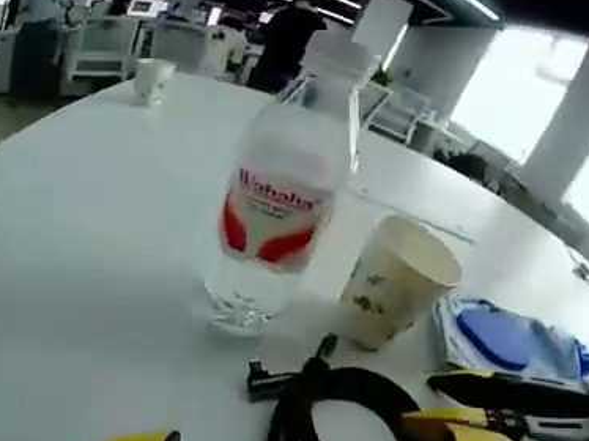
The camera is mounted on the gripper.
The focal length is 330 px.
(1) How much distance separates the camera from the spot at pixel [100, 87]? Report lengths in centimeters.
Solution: 216.8
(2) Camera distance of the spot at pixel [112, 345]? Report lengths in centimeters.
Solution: 15.8
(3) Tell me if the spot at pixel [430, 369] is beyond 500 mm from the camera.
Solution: no
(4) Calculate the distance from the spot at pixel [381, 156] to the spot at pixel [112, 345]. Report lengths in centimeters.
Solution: 70.9
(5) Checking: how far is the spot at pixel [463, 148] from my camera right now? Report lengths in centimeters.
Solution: 295.8
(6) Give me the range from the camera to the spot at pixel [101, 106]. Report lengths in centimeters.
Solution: 48.3
